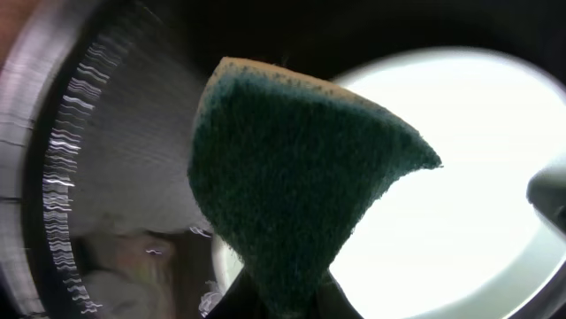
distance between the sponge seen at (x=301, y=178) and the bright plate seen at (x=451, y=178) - 4.9 inches
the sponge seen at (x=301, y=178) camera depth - 2.6 inches
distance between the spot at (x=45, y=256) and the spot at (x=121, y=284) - 1.6 inches
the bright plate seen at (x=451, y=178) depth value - 6.1 inches
